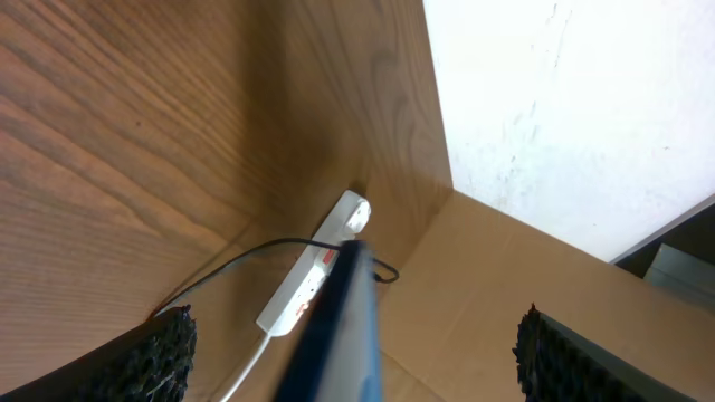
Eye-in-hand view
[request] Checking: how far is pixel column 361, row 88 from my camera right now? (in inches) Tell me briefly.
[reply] In this image, the depth of pixel column 361, row 88 is roughly 15.4in.
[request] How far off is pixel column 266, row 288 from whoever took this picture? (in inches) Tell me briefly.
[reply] From the lens, pixel column 266, row 288 is about 17.0in away.
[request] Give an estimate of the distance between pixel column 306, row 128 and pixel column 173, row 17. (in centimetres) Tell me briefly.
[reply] The distance of pixel column 306, row 128 from pixel column 173, row 17 is about 15.8cm.
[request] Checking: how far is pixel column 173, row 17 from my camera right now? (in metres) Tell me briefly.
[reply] The camera is separated from pixel column 173, row 17 by 0.211m.
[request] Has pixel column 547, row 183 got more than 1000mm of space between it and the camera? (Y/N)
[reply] N
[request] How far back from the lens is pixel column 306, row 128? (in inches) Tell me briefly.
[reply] Measured from the camera, pixel column 306, row 128 is 13.9in away.
